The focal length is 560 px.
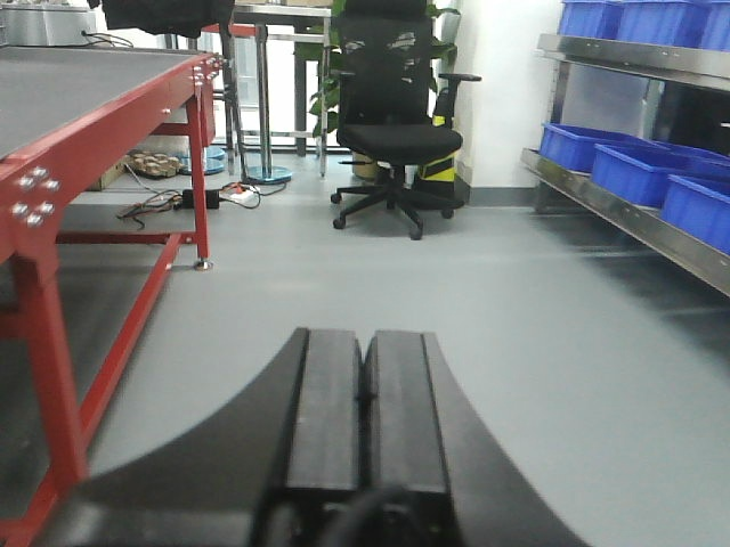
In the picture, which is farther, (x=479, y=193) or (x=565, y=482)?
(x=479, y=193)

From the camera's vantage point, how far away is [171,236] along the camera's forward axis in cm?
212.2

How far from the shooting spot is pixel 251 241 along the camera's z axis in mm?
2473

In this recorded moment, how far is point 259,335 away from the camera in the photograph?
1798mm

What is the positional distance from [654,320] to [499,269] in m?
0.606

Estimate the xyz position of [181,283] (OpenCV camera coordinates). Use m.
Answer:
(-0.619, 0.127, 2.060)

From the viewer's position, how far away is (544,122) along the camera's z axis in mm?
2733

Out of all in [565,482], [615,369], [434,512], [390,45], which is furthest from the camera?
[390,45]

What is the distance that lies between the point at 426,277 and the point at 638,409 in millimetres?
918

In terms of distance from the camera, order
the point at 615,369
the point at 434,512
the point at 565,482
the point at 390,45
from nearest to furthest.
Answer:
the point at 434,512
the point at 565,482
the point at 615,369
the point at 390,45

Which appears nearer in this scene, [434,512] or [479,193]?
[434,512]

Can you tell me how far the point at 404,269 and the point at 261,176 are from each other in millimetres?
1335

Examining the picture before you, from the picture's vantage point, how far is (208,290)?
2.042 metres

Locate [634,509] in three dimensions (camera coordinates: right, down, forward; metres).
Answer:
(0.622, 0.576, 1.247)

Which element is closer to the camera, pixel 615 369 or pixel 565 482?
pixel 565 482

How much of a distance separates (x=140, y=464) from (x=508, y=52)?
2.966m

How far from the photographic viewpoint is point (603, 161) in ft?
7.347

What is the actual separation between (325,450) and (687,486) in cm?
155.6

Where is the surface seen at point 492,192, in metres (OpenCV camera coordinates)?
(0.760, -0.307, 3.054)

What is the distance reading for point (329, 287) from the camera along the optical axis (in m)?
2.125

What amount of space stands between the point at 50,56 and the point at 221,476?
169.5 centimetres

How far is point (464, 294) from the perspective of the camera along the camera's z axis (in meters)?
2.160

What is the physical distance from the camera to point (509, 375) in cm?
170.1
